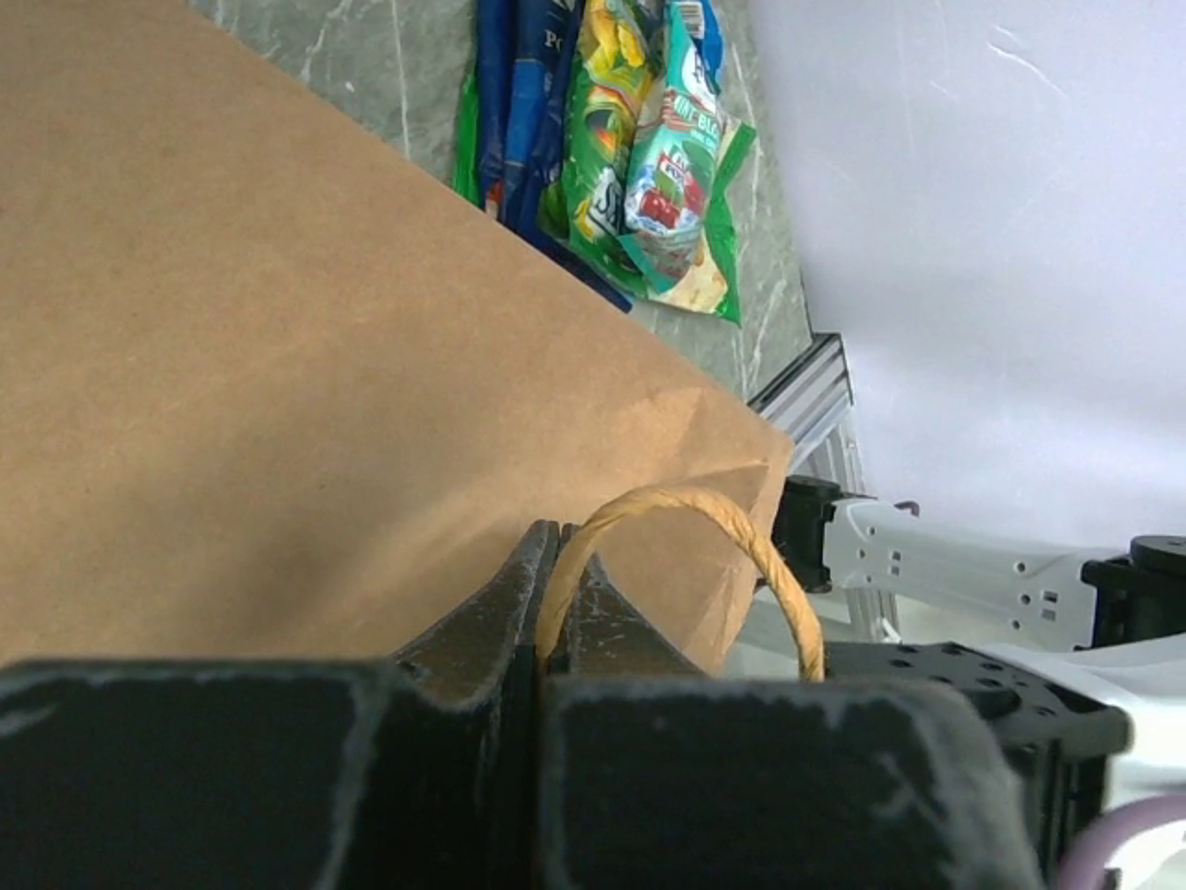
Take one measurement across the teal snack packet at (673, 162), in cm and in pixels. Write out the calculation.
True size ≈ 15.6 cm
Endpoints: (649, 287), (696, 49)
Size in the image = √((696 − 649)² + (287 − 49)²) = 243 px
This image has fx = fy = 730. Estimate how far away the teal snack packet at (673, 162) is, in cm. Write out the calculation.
Distance from the camera = focal length × true size ÷ size in the image = 730 × 15.6 ÷ 243 = 46.9 cm
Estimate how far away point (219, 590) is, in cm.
13.5
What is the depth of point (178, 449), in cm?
14.0
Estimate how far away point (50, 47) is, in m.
0.159
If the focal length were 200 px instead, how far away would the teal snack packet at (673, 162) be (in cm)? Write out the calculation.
Distance from the camera = focal length × true size ÷ size in the image = 200 × 15.6 ÷ 243 = 12.8 cm
